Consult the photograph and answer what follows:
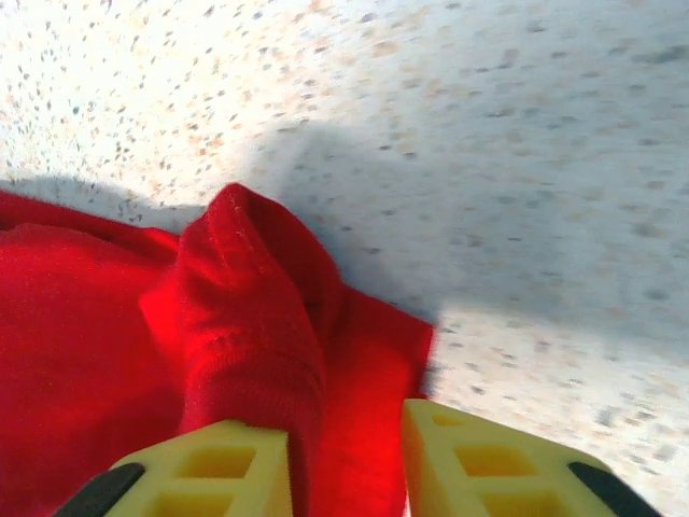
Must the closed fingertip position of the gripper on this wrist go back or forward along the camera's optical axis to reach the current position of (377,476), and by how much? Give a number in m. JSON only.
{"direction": "forward", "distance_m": 0.038}

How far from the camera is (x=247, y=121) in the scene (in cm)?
14.5

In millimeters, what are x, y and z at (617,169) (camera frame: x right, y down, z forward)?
(72, -25, 110)

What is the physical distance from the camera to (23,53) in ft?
0.581

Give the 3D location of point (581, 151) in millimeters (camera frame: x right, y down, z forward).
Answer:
(64, -30, 113)

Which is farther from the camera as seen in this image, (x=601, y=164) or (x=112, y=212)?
(x=112, y=212)

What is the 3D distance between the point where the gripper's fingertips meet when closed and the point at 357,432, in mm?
42

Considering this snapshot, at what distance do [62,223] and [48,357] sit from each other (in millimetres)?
54

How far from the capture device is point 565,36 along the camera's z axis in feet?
0.367

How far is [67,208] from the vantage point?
172 millimetres

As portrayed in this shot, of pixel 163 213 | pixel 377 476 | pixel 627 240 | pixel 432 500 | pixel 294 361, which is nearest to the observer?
pixel 432 500

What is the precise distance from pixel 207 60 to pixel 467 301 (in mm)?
121

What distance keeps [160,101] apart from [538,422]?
0.168 metres

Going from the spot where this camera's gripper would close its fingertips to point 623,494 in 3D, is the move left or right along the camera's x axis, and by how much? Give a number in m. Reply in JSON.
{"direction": "right", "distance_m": 0.035}

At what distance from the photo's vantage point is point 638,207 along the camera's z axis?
4.30 inches

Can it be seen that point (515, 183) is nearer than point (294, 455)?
No

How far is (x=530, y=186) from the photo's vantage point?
0.117 metres

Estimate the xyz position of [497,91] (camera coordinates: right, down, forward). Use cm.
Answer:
(4.3, -4.8, 11.8)

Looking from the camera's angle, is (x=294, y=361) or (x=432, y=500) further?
(x=294, y=361)

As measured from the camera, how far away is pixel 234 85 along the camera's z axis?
14.6 cm

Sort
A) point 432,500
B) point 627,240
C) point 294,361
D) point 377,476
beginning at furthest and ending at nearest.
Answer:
point 377,476
point 627,240
point 294,361
point 432,500

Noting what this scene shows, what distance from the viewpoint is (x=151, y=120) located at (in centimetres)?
15.8

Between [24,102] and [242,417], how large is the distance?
0.606ft

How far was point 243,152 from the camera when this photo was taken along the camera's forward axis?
5.76 inches

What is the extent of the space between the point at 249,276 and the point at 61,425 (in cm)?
10.6

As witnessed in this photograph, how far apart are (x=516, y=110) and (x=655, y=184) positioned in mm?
40

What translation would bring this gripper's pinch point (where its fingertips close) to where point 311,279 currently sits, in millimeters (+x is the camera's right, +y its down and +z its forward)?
(-11, -30, 29)
